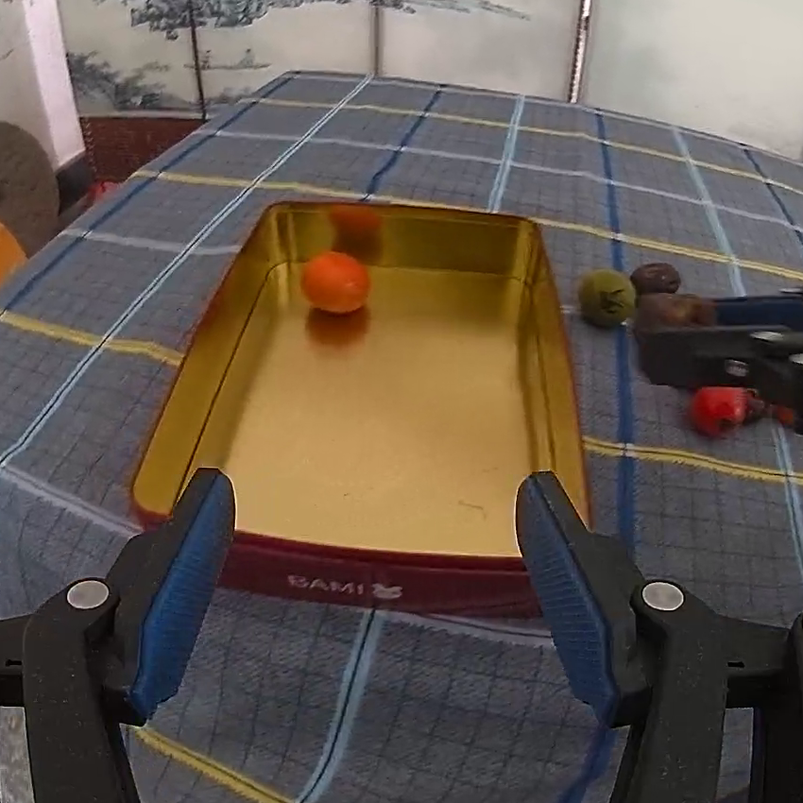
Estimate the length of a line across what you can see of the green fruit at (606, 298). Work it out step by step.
Physical size ≈ 3.8 cm
Opposite edges: (606, 268), (606, 330)
Size in the image = 330 − 268 = 62 px
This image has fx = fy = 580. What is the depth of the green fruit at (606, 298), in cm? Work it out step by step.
Depth = focal length × physical size ÷ size in the image = 580 × 3.8 ÷ 62 = 35.5 cm
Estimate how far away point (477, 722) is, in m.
0.182
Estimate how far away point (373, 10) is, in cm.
117.3
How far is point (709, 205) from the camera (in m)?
0.492
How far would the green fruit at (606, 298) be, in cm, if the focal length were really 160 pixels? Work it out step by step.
Depth = focal length × physical size ÷ size in the image = 160 × 3.8 ÷ 62 = 9.8 cm
